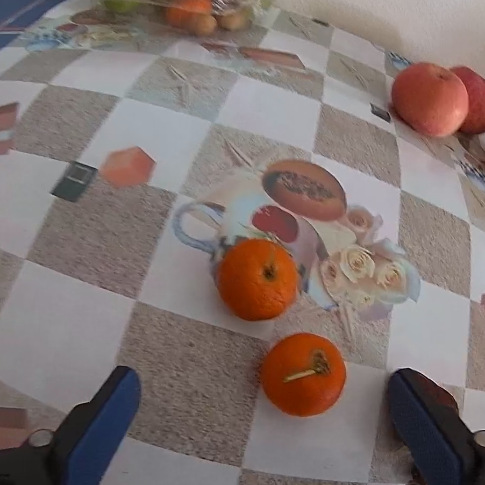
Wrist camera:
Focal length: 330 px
<question>What's the orange @ 305,369's width?</question>
<answer>35 millimetres</answer>
<question>What's the distance to the orange @ 305,369 from the camera position?</question>
<answer>124 millimetres</answer>
